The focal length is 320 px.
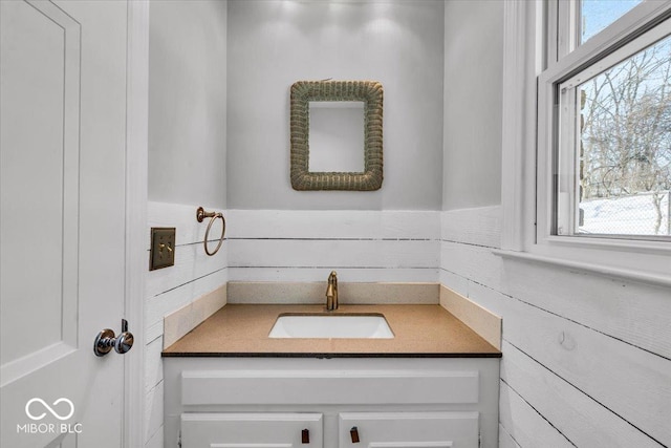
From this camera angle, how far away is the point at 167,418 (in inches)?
38.6

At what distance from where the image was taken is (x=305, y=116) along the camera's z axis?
4.99 ft

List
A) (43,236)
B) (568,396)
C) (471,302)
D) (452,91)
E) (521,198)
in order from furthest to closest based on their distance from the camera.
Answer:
(452,91), (471,302), (521,198), (568,396), (43,236)

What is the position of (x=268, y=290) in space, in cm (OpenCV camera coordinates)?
(-32, 32, 154)

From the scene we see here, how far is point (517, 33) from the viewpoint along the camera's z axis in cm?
95

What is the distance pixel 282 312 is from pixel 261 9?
4.65 ft

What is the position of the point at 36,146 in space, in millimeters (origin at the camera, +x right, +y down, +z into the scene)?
(-527, -137, 566)

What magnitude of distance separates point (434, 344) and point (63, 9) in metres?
1.24

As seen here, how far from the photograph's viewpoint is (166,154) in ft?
3.30

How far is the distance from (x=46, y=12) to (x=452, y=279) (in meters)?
1.47

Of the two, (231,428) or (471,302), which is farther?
(471,302)

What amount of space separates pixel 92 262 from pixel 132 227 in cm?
15

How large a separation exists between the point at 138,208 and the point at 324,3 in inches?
51.5

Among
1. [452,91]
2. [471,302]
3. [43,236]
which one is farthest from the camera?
[452,91]

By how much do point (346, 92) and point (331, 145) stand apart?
0.83ft

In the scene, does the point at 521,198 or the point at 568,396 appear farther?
the point at 521,198

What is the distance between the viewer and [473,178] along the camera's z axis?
1.23 meters

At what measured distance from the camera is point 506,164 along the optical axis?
0.98 metres

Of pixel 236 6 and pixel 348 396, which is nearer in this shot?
pixel 348 396

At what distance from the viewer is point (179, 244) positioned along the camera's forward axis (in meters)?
1.09

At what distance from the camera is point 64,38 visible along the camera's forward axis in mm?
623

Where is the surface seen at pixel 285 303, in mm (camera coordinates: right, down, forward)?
(-237, 380, 1531)

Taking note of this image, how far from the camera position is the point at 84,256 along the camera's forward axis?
0.68 metres
